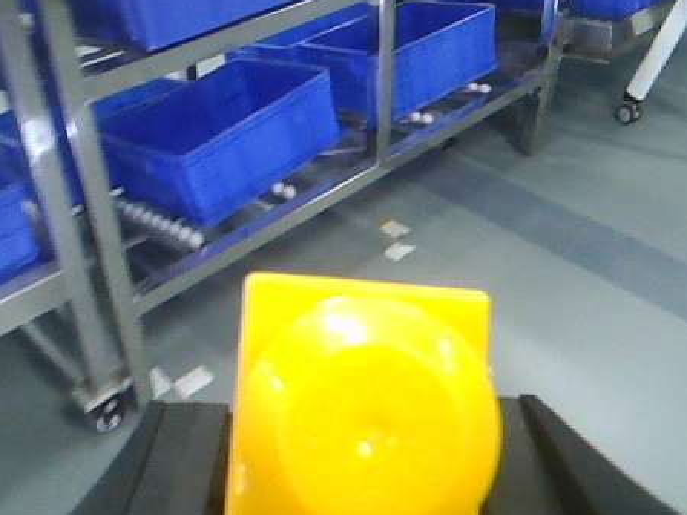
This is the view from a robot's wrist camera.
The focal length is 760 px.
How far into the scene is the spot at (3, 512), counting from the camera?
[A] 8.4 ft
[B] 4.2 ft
[B] 4.2 ft
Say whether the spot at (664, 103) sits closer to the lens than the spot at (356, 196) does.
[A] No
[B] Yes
[A] No
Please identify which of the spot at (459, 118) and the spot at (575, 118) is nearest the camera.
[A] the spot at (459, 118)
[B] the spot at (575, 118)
[A] the spot at (459, 118)
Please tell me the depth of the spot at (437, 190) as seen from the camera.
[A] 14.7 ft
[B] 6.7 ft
[B] 6.7 ft
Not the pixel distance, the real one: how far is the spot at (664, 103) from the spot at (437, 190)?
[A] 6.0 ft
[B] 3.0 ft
[B] 3.0 ft
